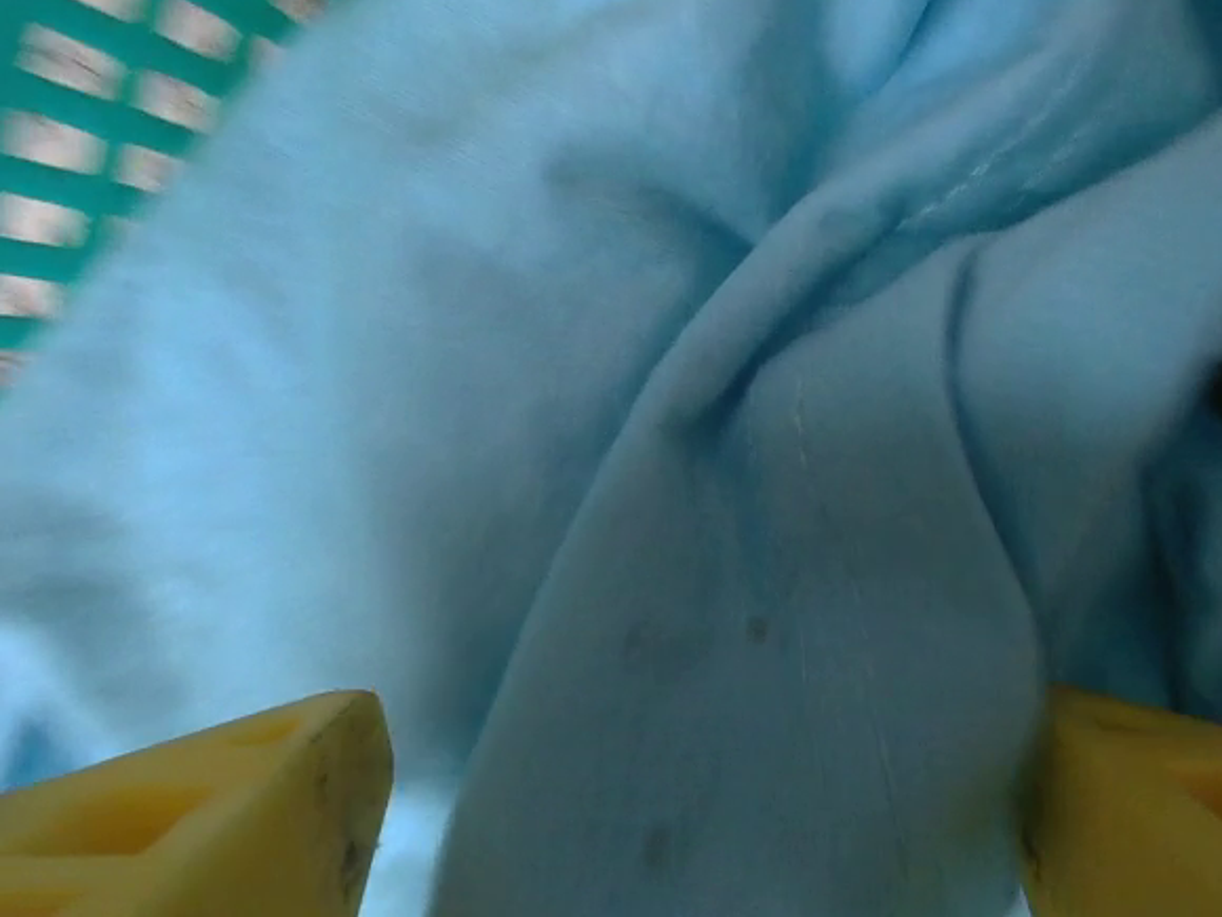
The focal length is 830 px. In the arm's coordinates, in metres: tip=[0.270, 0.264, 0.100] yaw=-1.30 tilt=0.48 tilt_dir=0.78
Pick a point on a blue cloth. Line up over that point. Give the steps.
Blue cloth: at (662, 357)
Spot straight below the gripper: (690, 724)
Error right in the image: about -0.003 m
Error up in the image: about 0.041 m
Image right, in the arm's axes = (cos(yaw), sin(yaw)) = (cos(-1.30), sin(-1.30)) = (0.267, -0.964)
Image up, in the arm's axes = (-sin(yaw), cos(yaw)) = (0.964, 0.267)
Move = error right * image right + error up * image up = -0.003 * (0.267, -0.964) + 0.041 * (0.964, 0.267) = (0.039, 0.014) m
Target = tip + move = (0.270, 0.264) + (0.039, 0.014) = (0.309, 0.278) m
Distance to move = sqrt(0.039^2 + 0.014^2) = 0.041 m
Already lined up (within 0.02 m)? 0.041 >= 0.02, so no
